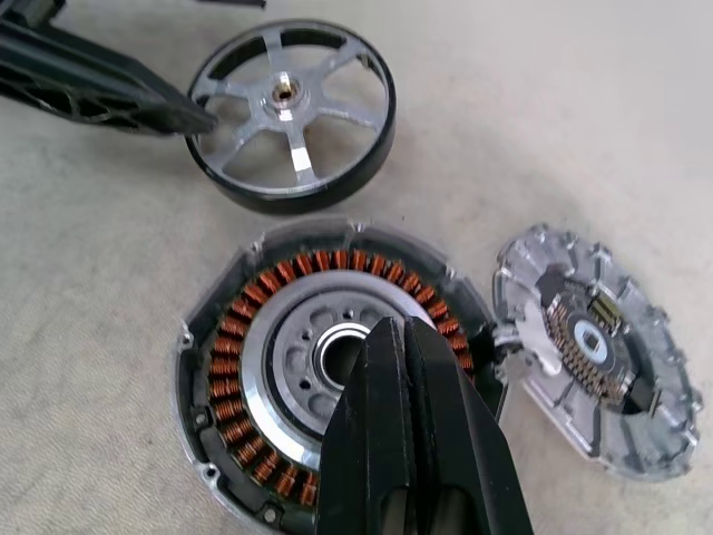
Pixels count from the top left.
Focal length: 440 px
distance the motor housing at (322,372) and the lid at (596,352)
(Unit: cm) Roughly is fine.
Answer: Somewhere around 11 centimeters.
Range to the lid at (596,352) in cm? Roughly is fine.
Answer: 17 centimeters or so.
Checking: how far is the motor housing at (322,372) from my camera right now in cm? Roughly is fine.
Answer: That's 14 centimeters.
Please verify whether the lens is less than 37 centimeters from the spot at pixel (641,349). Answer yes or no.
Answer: Yes
